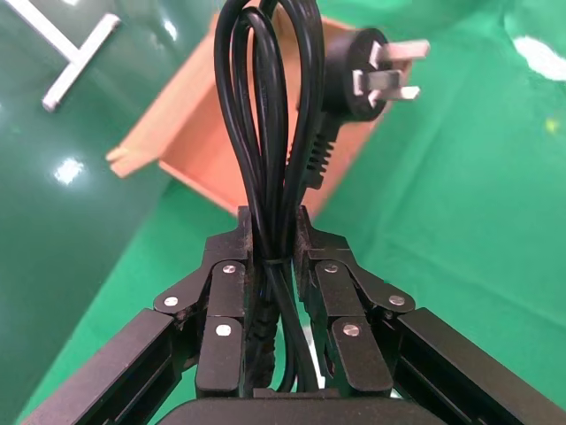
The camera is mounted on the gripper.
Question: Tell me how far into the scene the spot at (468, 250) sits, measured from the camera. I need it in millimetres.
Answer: around 399 mm

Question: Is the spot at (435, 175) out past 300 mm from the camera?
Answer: yes

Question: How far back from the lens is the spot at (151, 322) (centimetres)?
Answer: around 9.6 cm

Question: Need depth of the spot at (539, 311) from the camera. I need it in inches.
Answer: around 14.7 in

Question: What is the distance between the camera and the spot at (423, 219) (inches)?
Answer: around 16.3 in

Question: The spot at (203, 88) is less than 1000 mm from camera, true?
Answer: yes

